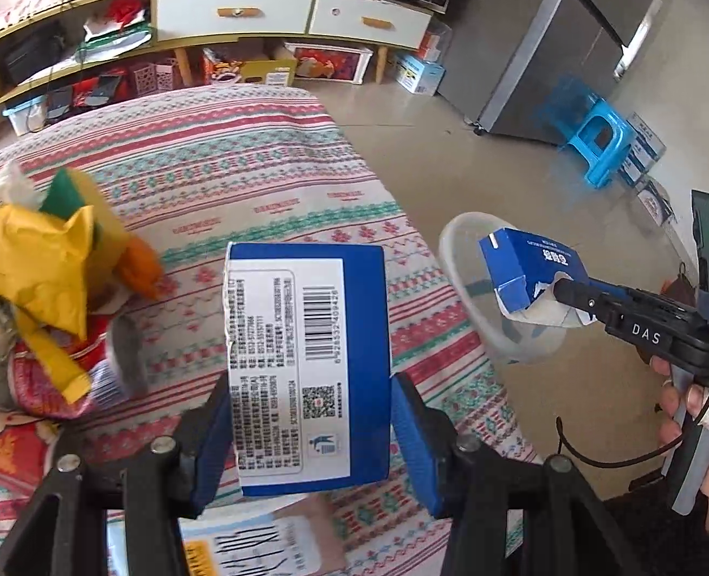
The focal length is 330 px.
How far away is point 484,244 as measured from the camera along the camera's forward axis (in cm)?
23.8

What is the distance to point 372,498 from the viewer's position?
0.177 metres

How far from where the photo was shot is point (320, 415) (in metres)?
0.107

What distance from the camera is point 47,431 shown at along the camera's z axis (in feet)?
0.345

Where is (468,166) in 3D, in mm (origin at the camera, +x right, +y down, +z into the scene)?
(399, -413, 1046)

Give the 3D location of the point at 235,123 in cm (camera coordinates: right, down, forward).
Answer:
(-12.7, -18.4, 32.0)

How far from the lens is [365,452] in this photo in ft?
0.360

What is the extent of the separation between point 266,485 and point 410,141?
109.0 centimetres

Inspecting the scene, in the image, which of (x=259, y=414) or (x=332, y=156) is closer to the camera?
(x=259, y=414)

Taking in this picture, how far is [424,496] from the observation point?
0.070 meters

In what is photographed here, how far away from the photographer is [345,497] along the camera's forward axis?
174 millimetres

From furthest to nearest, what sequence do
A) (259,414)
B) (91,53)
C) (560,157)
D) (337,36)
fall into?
(560,157)
(337,36)
(91,53)
(259,414)

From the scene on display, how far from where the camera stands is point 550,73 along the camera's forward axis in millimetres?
970

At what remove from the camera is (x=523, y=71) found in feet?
2.998

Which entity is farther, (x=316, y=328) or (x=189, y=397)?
(x=189, y=397)

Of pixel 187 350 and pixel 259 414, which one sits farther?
pixel 187 350

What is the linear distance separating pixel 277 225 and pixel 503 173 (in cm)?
112.7

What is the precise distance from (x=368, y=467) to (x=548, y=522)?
0.072 m

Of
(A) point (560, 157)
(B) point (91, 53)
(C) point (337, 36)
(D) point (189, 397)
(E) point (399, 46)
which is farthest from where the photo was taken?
(A) point (560, 157)

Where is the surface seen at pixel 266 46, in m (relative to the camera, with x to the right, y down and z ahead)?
(-0.304, -0.933, 1.001)

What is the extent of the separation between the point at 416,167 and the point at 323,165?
68.6 centimetres

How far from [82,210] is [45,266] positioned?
0.127ft

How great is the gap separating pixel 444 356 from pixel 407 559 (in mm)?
155
